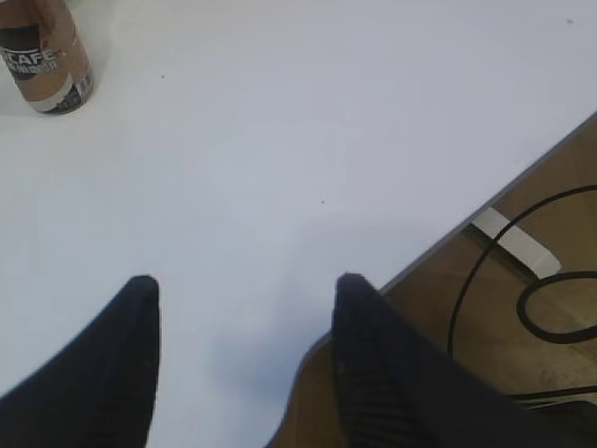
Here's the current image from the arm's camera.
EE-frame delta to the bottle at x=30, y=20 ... left by 5.7 in / up by 1.0 in / forward by 11.7 in
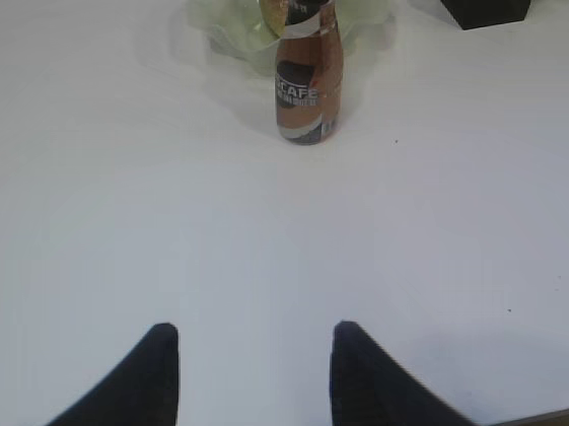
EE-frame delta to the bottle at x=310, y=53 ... right by 1.8 in / up by 2.3 in / forward by 12.3 in
